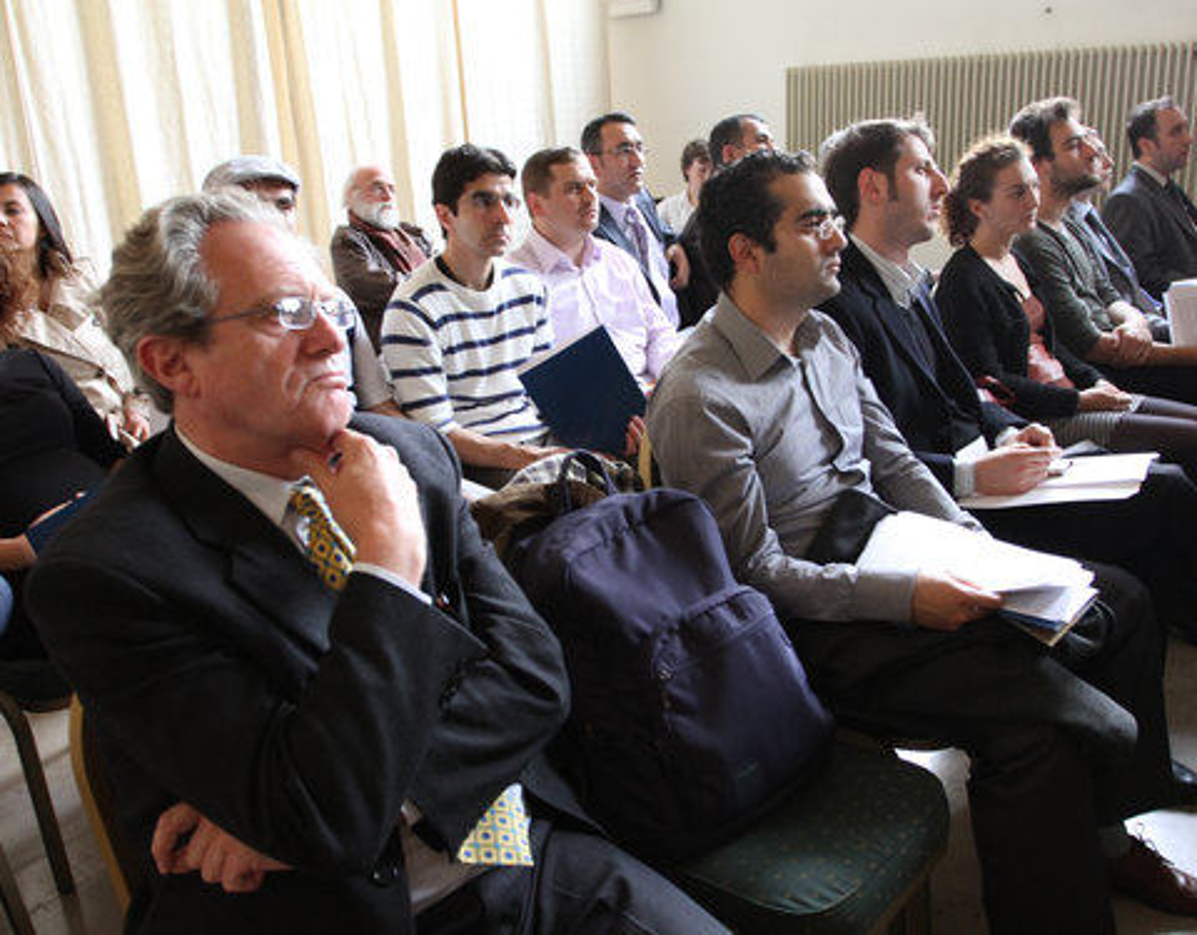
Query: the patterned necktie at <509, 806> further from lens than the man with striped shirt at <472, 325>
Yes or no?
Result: No.
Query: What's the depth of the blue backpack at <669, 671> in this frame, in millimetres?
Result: 1659 millimetres.
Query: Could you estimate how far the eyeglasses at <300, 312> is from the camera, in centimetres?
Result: 149.9 centimetres.
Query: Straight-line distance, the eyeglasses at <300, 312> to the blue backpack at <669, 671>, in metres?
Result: 0.576 metres.
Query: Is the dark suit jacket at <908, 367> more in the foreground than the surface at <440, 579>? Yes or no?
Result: No.
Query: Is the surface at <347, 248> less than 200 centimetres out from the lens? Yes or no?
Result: No.
